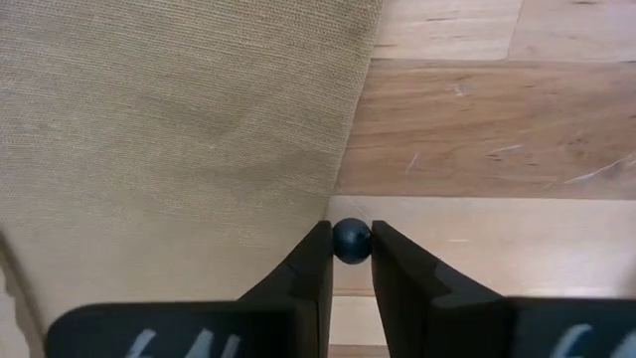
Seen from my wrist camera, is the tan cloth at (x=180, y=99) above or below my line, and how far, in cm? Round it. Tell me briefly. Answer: 5cm up relative to the gripper axis.
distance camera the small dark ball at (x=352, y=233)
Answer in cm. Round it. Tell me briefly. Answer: Around 10cm.
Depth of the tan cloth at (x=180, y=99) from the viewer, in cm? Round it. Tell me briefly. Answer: About 9cm.
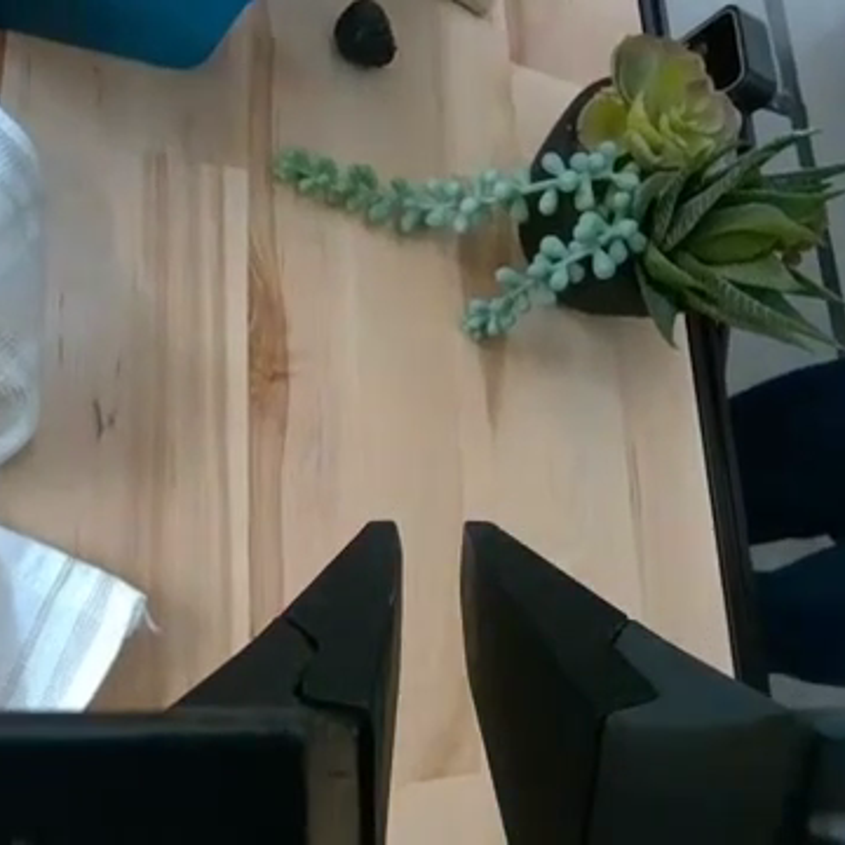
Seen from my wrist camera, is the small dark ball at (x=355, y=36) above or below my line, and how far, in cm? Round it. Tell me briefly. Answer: 10cm up relative to the gripper axis.
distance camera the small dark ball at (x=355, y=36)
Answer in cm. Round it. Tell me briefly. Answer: Around 32cm.
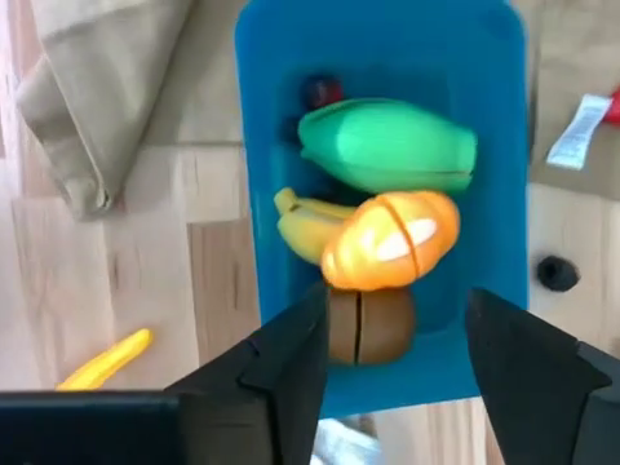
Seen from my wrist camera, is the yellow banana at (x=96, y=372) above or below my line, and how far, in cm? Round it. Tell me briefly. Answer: 9cm down relative to the gripper axis.
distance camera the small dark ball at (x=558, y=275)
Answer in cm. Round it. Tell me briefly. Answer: Around 26cm.
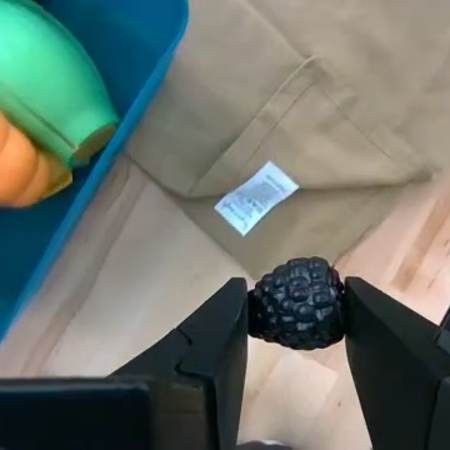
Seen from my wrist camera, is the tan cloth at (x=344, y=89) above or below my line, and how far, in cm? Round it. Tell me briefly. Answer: 5cm up relative to the gripper axis.
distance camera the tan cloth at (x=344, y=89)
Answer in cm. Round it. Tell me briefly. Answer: Around 25cm.
